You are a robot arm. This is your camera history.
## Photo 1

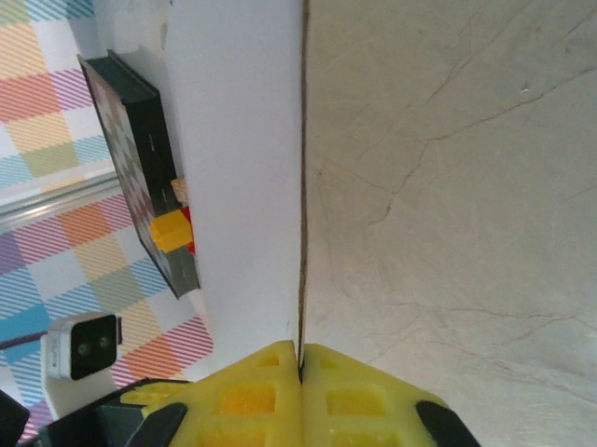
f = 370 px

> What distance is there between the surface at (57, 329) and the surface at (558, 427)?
Around 300 mm
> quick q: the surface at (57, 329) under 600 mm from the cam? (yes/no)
Yes
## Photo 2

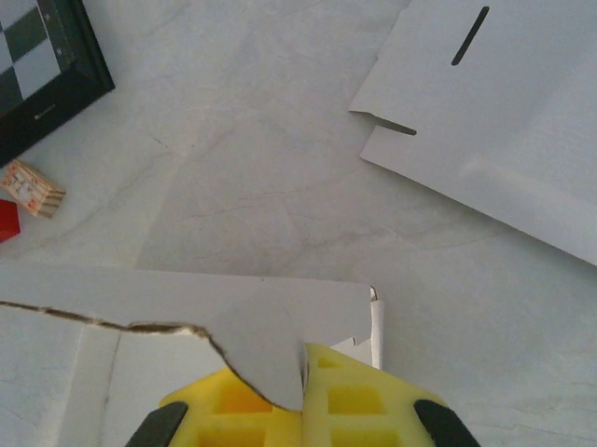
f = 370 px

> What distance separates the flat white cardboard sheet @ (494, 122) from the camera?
Around 205 mm
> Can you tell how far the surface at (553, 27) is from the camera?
Around 204 mm
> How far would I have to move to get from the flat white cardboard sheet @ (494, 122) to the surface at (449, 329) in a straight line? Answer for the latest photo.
Around 122 mm
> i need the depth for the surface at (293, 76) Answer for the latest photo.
Around 274 mm
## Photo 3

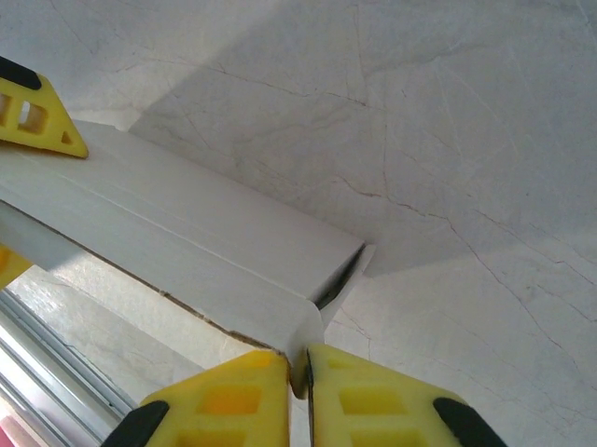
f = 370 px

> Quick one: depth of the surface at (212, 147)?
Around 250 mm
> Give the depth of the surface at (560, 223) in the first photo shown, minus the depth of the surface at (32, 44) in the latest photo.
-166 mm
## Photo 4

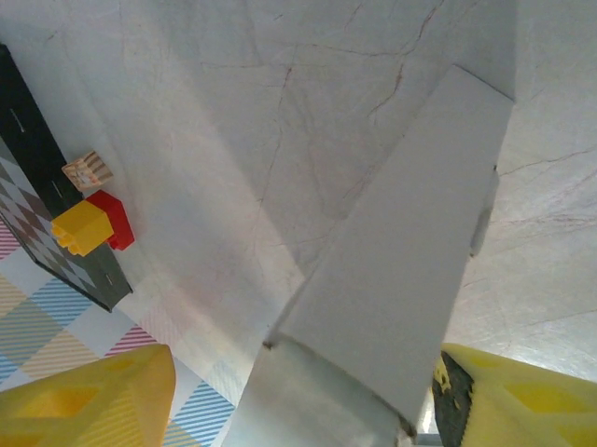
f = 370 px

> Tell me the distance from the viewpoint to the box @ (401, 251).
Around 84 mm
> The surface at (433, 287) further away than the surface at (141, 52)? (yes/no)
No
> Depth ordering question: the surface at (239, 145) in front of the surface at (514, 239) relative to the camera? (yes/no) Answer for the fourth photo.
No
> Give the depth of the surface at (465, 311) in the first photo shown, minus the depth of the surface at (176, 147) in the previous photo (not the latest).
-82 mm
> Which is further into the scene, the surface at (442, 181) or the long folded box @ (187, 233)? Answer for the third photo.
The surface at (442, 181)
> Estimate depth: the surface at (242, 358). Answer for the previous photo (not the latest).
Around 81 mm
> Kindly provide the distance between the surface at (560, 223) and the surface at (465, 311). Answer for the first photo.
Around 67 mm
